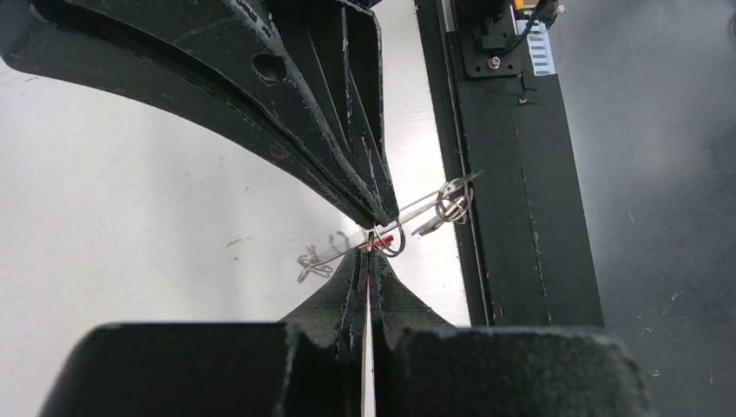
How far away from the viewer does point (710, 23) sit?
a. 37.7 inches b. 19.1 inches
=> b
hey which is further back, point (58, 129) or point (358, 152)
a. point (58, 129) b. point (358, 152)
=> a
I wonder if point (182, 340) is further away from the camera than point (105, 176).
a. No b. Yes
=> a
